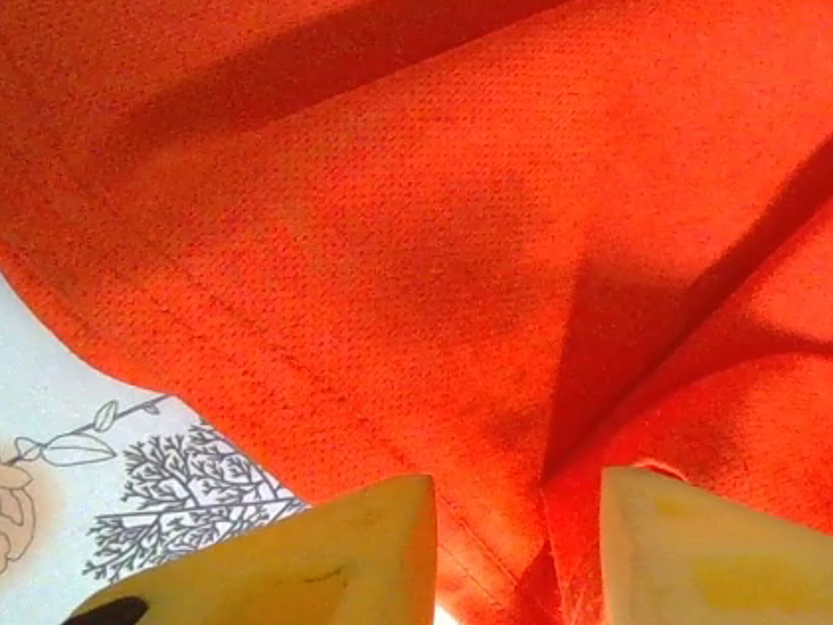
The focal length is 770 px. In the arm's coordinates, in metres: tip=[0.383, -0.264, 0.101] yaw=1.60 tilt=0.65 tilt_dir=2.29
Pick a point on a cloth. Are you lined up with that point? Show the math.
Cloth: pixel (491, 123)
Spot straight below the gripper: (343, 386)
Error right in the image ≈ 0.030 m
Error up in the image ≈ 0.051 m
Image right, in the arm's axes = (cos(yaw), sin(yaw)) = (cos(1.60), sin(1.60)) = (-0.029, 1.000)
Image up, in the arm's axes = (-sin(yaw), cos(yaw)) = (-1.000, -0.029)
Move = error right × image right + error up × image up = 0.030 × (-0.029, 1.000) + 0.051 × (-1.000, -0.029) = (-0.052, 0.029) m
Target = tip + move = (0.383, -0.264) + (-0.052, 0.029) = (0.331, -0.235) m
Distance to move = √((-0.052)² + 0.029²) = 0.060 m
Lined up (within 0.02 m)? 0.060 ≥ 0.02, so no
